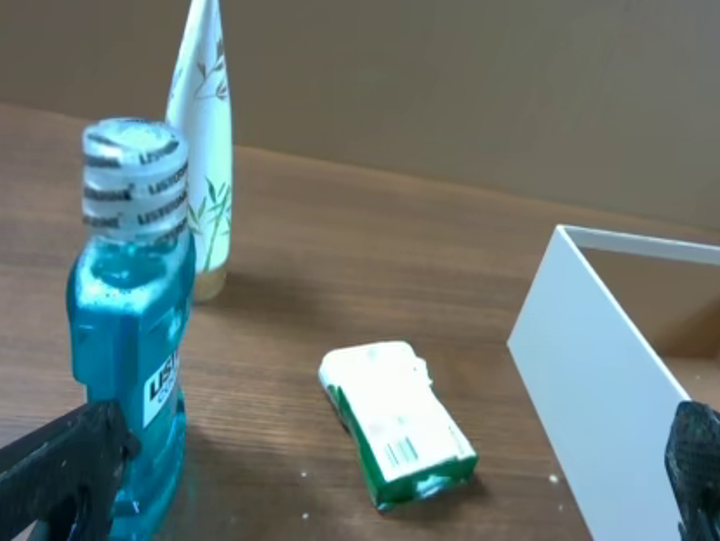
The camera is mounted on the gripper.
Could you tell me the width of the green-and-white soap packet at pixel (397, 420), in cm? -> About 5.0 cm.
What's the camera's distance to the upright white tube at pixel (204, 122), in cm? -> 32.0 cm, roughly.
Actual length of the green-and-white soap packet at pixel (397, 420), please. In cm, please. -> That's around 9.0 cm.
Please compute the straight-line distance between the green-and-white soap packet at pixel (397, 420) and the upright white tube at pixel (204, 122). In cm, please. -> approx 19.5 cm
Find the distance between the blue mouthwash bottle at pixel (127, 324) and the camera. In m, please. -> The depth is 0.173 m.
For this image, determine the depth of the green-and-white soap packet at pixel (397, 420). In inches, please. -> It's about 11.4 in away.
